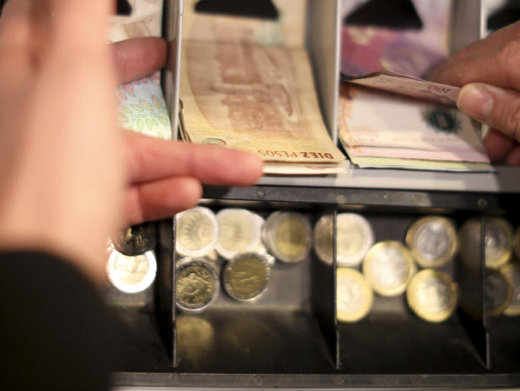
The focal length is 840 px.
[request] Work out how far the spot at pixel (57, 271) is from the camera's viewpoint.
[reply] 18.0cm
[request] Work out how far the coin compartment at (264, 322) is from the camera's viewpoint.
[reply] 34.7cm
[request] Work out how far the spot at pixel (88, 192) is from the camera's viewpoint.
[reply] 18.7cm
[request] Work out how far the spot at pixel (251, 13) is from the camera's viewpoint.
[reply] 35.3cm
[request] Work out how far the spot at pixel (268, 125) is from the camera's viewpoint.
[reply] 32.3cm
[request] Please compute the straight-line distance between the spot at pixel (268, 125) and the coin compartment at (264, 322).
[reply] 8.5cm
